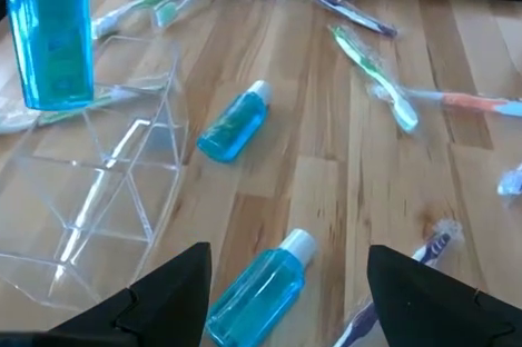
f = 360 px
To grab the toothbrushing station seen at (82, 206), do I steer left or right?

left

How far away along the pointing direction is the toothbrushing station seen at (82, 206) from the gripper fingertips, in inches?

6.6 inches

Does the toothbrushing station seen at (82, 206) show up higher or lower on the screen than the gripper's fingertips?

higher

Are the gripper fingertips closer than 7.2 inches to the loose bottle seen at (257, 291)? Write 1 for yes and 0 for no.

1

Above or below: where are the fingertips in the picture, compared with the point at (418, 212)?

below

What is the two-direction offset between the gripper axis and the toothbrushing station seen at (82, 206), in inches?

5.8 inches left and 1.7 inches down

